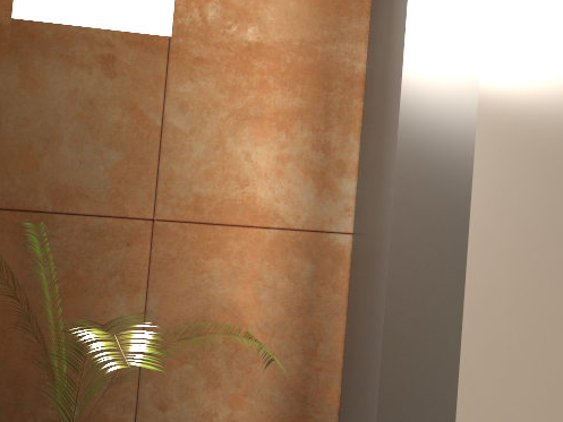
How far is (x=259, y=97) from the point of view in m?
3.97

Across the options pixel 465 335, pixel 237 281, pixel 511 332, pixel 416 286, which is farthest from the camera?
pixel 237 281

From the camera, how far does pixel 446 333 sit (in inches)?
116

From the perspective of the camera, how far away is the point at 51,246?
12.5ft

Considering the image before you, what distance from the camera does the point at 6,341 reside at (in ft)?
12.4

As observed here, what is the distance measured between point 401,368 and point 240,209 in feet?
3.59

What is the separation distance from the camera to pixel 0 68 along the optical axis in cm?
374

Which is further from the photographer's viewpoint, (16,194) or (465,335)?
(16,194)

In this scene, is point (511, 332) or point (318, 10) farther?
point (318, 10)

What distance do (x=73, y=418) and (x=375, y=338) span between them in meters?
1.10

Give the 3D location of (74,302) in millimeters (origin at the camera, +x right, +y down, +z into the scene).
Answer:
(-778, 342, 3839)

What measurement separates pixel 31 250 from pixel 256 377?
100 cm

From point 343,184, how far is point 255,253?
0.45 m

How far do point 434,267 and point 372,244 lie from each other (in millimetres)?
836

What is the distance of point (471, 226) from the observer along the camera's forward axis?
2462 mm

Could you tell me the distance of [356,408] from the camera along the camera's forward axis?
3893 millimetres

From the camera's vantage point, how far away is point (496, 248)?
91.5 inches

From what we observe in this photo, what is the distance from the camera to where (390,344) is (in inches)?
127

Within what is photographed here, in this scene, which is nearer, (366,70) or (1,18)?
(1,18)

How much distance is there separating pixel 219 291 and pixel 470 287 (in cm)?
168

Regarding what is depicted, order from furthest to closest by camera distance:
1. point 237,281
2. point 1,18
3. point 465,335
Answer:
point 237,281, point 1,18, point 465,335

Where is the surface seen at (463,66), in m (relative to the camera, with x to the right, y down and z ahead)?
(0.54, -0.43, 2.92)

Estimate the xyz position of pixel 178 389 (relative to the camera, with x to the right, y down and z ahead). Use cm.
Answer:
(-39, 68, 394)
